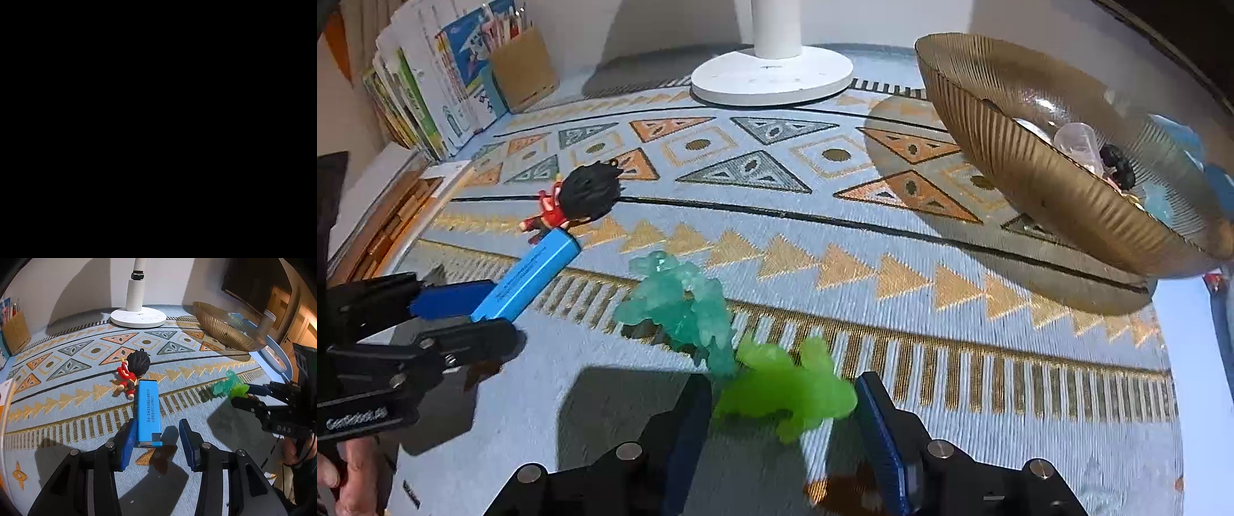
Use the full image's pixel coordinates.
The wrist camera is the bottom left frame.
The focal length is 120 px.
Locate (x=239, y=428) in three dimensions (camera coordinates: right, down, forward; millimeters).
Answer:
(119, 55, 141)

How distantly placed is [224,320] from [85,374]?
0.507 meters

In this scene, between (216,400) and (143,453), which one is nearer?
(143,453)

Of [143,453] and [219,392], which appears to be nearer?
[143,453]

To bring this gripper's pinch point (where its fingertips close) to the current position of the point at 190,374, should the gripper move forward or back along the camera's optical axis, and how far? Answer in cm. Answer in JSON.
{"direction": "forward", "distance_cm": 5.9}

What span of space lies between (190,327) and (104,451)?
361 mm

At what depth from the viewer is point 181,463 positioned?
10.8 centimetres

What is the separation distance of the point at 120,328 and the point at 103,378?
16.5 centimetres

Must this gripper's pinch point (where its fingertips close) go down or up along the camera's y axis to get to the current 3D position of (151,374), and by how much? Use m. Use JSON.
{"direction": "up", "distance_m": 0.059}

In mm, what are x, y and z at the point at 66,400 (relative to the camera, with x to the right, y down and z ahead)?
(-119, 13, 127)

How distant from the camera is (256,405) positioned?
119mm

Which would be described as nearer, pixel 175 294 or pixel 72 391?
pixel 72 391

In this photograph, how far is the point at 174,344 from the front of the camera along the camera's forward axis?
237 millimetres

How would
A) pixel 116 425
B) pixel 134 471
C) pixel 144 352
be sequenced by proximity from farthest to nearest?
pixel 144 352, pixel 116 425, pixel 134 471

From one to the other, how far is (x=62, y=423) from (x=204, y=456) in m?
0.149

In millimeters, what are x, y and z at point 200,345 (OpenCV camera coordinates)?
(99, -104, 256)

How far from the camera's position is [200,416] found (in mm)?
146

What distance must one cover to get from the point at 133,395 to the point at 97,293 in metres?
0.367

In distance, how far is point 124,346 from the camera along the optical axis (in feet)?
0.691

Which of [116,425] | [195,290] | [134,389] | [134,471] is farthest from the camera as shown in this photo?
[195,290]

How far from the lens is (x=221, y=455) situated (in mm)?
62

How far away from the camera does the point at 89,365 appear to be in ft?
0.556

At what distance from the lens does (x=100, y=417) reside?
12.5 centimetres

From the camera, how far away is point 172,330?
0.280 meters

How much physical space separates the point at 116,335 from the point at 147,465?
0.799ft

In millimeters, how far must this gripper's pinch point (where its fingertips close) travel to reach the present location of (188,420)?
39

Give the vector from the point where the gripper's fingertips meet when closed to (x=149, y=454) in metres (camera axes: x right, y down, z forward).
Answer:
(-0.007, 0.030, -0.020)
